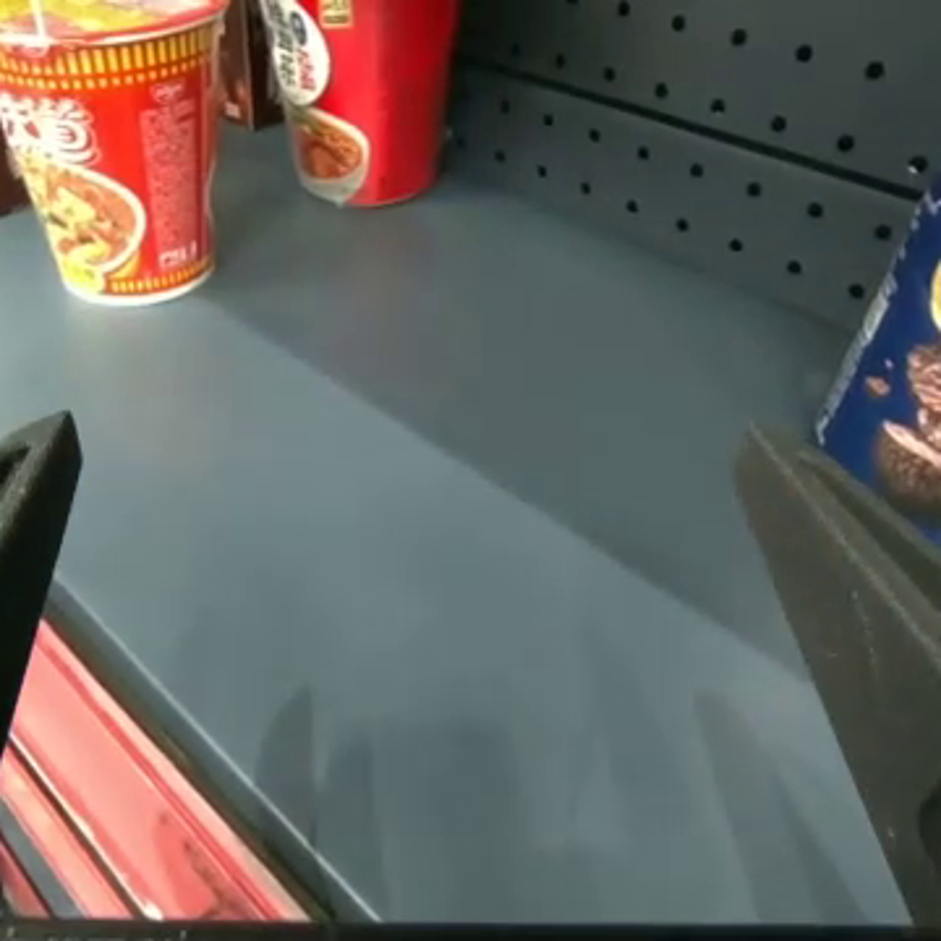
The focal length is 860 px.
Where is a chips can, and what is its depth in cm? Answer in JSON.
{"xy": [359, 50], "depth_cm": 36.4}
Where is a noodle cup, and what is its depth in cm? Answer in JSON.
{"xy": [98, 66], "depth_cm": 28.7}
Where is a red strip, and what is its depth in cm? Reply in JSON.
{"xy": [90, 780], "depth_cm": 22.0}
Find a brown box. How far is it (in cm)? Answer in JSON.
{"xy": [247, 77], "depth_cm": 46.6}
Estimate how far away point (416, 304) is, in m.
0.348
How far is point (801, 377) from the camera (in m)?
0.309
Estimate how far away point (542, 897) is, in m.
0.187
